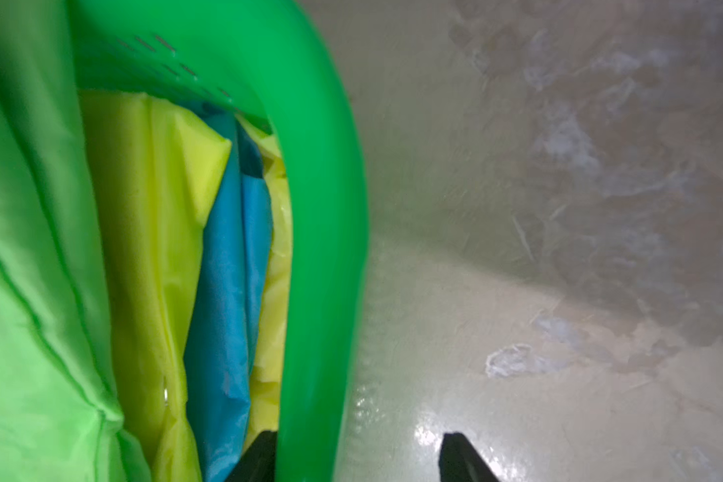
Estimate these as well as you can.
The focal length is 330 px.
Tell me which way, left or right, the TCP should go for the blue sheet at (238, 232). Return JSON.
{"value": "left"}
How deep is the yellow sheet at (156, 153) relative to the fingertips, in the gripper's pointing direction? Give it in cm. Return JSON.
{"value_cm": 5.3}
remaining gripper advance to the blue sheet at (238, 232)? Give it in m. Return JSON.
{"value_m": 0.065}
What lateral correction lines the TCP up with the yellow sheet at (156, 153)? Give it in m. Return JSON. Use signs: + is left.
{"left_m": 0.071}
